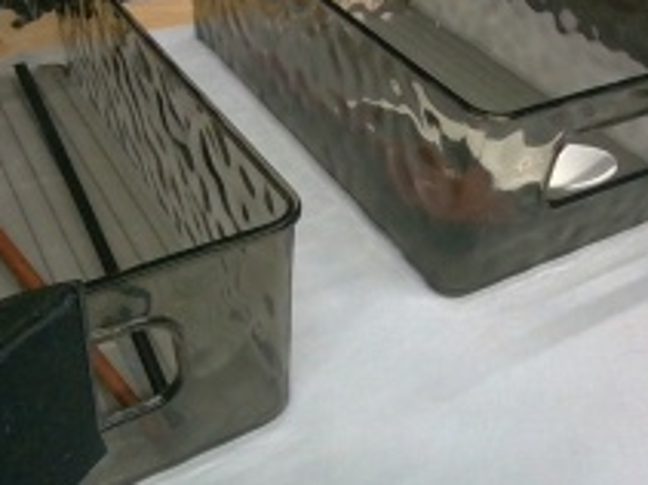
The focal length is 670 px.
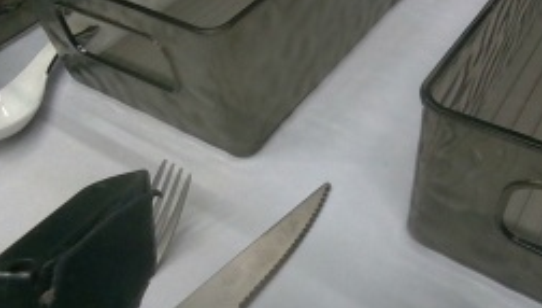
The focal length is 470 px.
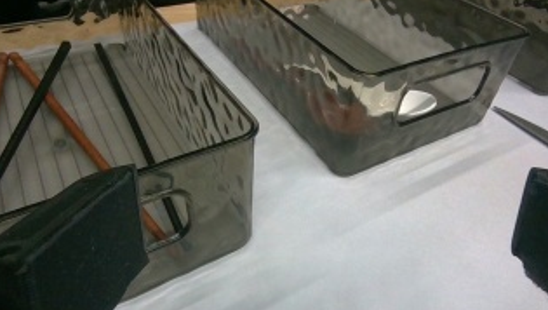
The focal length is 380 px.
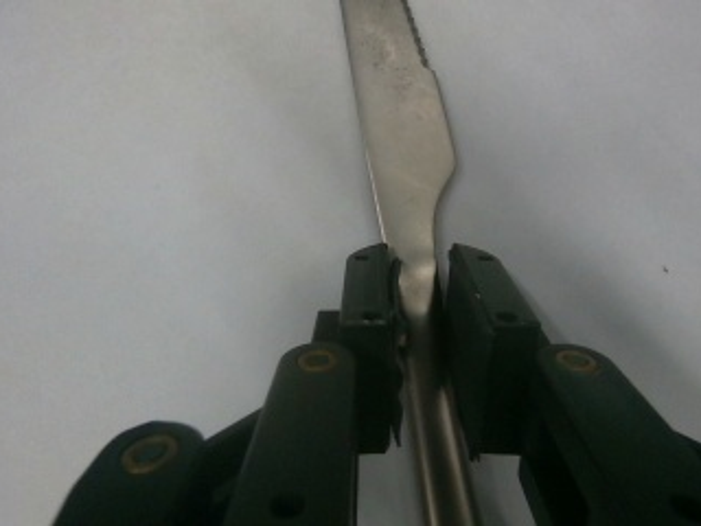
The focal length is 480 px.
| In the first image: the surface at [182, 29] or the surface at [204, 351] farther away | The surface at [182, 29]. |
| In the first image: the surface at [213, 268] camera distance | 15 centimeters. |
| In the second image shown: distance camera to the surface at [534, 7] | 25 centimeters. |
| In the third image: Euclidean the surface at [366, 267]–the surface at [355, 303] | 2 centimeters. |
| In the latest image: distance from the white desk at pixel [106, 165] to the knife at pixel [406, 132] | 7 centimeters. |
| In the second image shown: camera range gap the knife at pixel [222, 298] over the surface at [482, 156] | 5 centimeters. |
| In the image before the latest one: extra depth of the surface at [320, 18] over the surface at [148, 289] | 25 centimeters. |
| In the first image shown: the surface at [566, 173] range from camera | 27 centimeters. |
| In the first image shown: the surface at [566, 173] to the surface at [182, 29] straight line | 25 centimeters. |
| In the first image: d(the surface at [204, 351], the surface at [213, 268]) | 3 centimeters. |
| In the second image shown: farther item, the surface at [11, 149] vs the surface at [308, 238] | The surface at [11, 149]. |
